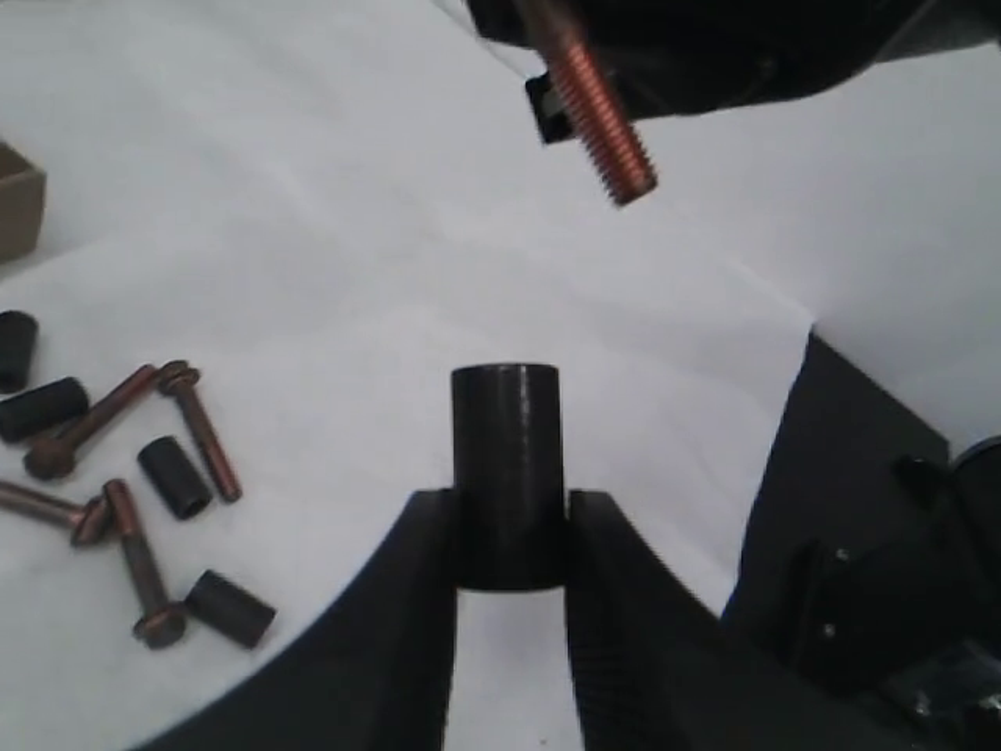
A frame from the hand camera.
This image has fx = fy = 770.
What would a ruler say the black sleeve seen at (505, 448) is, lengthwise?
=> approx. 1.4 inches
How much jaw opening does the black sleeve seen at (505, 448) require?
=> approx. 0.7 inches
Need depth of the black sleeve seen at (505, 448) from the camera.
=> approx. 4.7 inches
